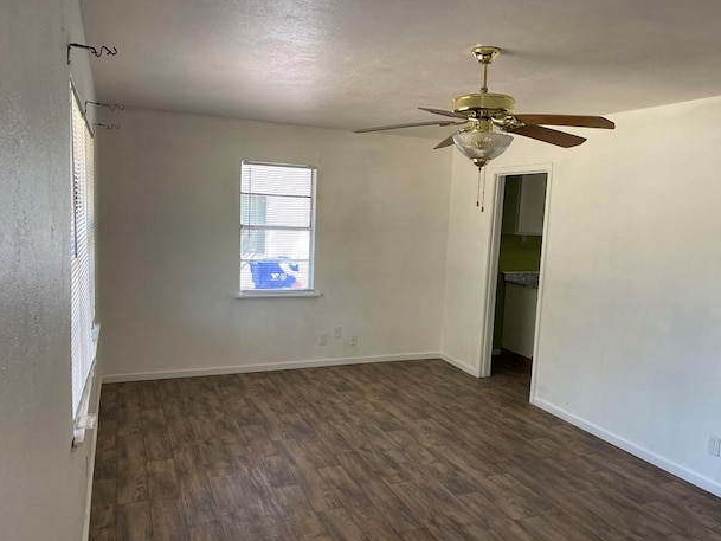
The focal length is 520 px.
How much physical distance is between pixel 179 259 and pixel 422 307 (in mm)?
2613

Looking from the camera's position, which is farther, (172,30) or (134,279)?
(134,279)

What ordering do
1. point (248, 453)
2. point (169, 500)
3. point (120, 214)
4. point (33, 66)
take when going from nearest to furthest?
point (33, 66) → point (169, 500) → point (248, 453) → point (120, 214)

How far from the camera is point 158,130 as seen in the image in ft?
15.0

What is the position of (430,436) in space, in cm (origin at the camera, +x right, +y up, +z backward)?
(52, -123, -386)

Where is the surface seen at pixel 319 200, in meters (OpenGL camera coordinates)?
(-0.41, 0.70, -5.21)

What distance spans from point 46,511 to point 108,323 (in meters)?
3.73

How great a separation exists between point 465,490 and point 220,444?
1655 millimetres

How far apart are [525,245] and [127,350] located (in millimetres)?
4416

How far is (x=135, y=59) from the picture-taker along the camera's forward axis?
9.76ft

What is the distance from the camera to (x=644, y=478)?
3368 mm

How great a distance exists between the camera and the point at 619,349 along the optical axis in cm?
381

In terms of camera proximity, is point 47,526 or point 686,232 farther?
point 686,232

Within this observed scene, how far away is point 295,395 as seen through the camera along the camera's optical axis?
4.57m

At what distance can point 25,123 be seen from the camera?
992 mm

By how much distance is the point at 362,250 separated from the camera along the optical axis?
548 centimetres

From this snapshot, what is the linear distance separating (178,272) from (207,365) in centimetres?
93

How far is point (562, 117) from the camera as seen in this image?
2.38 meters

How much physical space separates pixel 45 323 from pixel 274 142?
3.98m

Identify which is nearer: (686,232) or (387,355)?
(686,232)

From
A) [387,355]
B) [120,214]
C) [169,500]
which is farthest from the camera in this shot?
[387,355]

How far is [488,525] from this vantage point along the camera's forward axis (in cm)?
277

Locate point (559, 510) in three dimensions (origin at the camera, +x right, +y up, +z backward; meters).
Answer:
(1.12, -1.36, -2.94)
